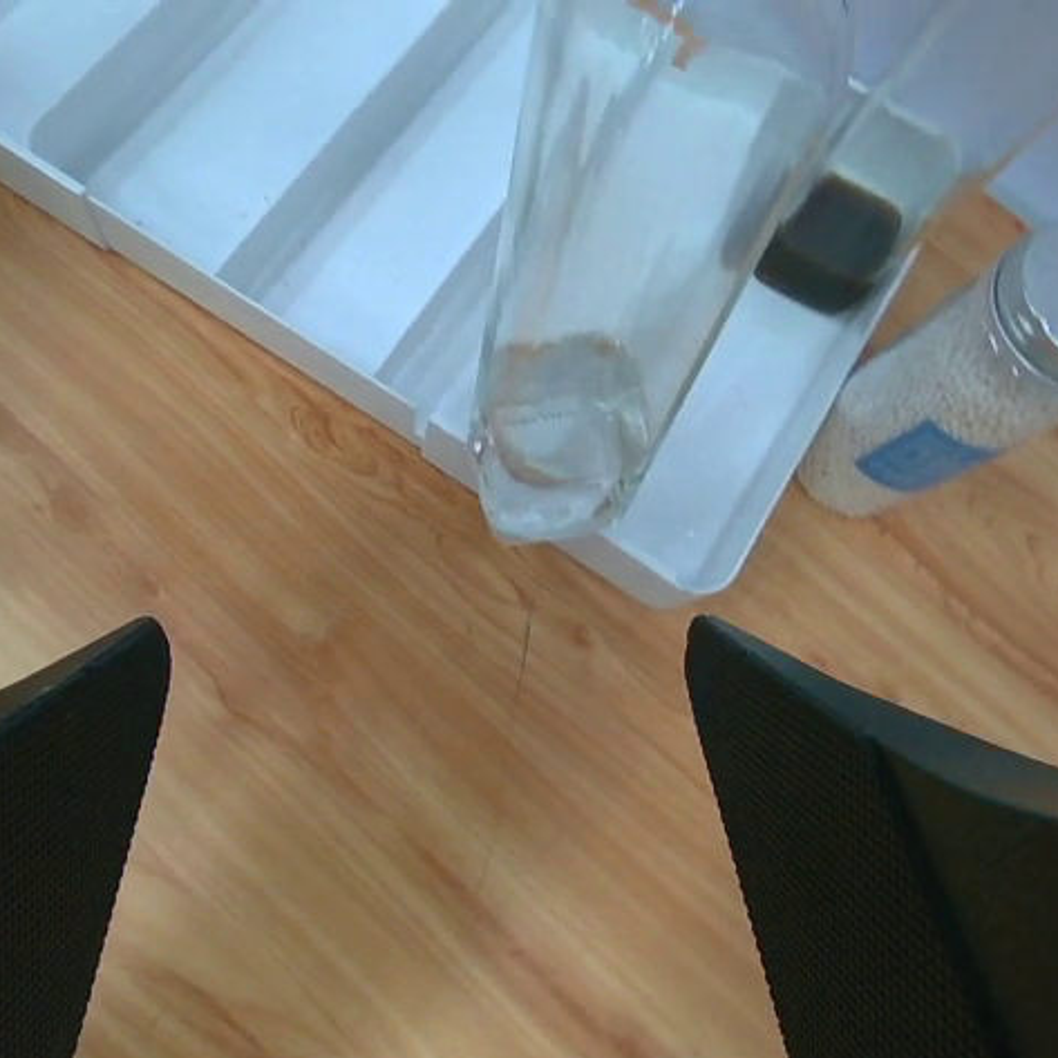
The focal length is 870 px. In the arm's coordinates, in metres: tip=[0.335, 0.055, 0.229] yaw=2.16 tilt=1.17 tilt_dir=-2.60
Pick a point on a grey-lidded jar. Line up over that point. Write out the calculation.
Grey-lidded jar: pixel (1052, 334)
Going straight down, the gripper lands at: (366, 741)
Error right in the image: about 0.196 m
Error up in the image: about 0.110 m
Image right, in the arm's axes = (cos(yaw), sin(yaw)) = (cos(2.16), sin(2.16)) = (-0.556, 0.831)
Image up, in the arm's axes = (-sin(yaw), cos(yaw)) = (-0.831, -0.556)
Move = error right * image right + error up * image up = 0.196 * (-0.556, 0.831) + 0.110 * (-0.831, -0.556) = (-0.200, 0.102) m
Goal = tip + move = (0.335, 0.055) + (-0.200, 0.102) = (0.135, 0.157) m
Distance to move = sqrt((-0.200)^2 + 0.102^2) = 0.225 m
Lined up already (within 0.02 m)? 0.225 >= 0.02, so no
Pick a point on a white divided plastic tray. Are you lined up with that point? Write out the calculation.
White divided plastic tray: pixel (291, 157)
Going straight down, the gripper lands at: (366, 741)
Error right in the image: about -0.043 m
Error up in the image: about 0.270 m
Image right, in the arm's axes = (cos(yaw), sin(yaw)) = (cos(2.16), sin(2.16)) = (-0.556, 0.831)
Image up, in the arm's axes = (-sin(yaw), cos(yaw)) = (-0.831, -0.556)
Move = error right * image right + error up * image up = -0.043 * (-0.556, 0.831) + 0.270 * (-0.831, -0.556) = (-0.200, -0.186) m
Goal = tip + move = (0.335, 0.055) + (-0.200, -0.186) = (0.135, -0.131) m
Distance to move = sqrt((-0.200)^2 + (-0.186)^2) = 0.273 m
Lined up (within 0.02 m)? 0.273 >= 0.02, so no
